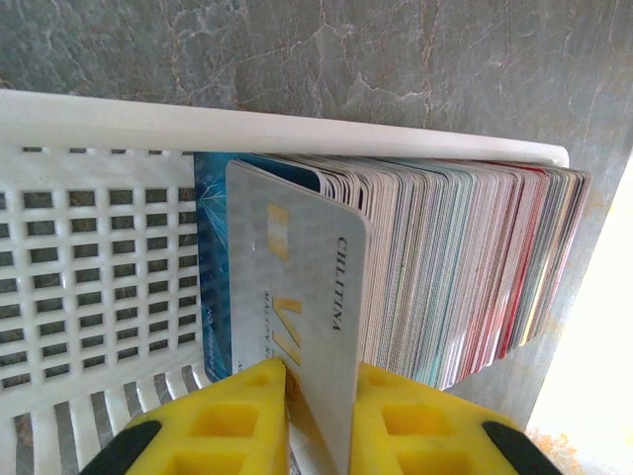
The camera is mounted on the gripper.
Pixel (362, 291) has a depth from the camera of 63 mm.
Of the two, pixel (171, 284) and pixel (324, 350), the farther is pixel (171, 284).
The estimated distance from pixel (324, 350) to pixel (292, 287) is 15 mm.
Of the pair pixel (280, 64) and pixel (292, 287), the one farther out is pixel (280, 64).
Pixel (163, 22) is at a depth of 103 mm.
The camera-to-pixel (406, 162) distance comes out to 113 mm.
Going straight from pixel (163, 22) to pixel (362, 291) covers 91 mm.
